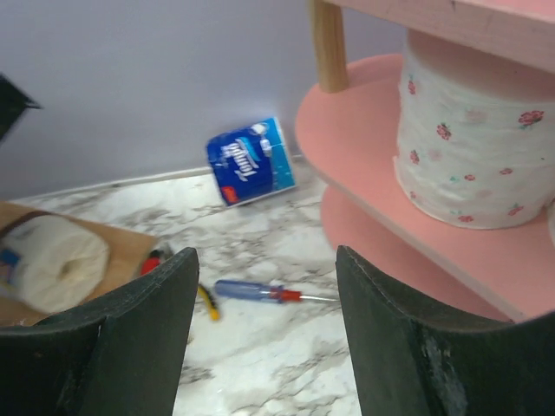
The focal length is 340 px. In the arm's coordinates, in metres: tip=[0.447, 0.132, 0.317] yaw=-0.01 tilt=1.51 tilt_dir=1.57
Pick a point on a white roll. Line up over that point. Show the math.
White roll: pixel (55, 260)
Spot straight below the gripper: (339, 379)
Gap right in the picture ≈ -0.345 m
Gap up in the picture ≈ 0.142 m
Picture right, in the arm's axes = (cos(yaw), sin(yaw)) = (cos(-0.01), sin(-0.01)) = (1.000, -0.010)
Picture up, in the arm's axes = (-sin(yaw), cos(yaw)) = (0.010, 1.000)
Move = gap right × picture right + gap up × picture up = -0.345 × (1.000, -0.010) + 0.142 × (0.010, 1.000) = (-0.344, 0.145) m
New position = tip + move = (0.447, 0.132) + (-0.344, 0.145) = (0.103, 0.277) m
Distance to move = √((-0.344)² + 0.145²) = 0.373 m
Lined up before moving (within 0.02 m)? 0.373 ≥ 0.02, so no
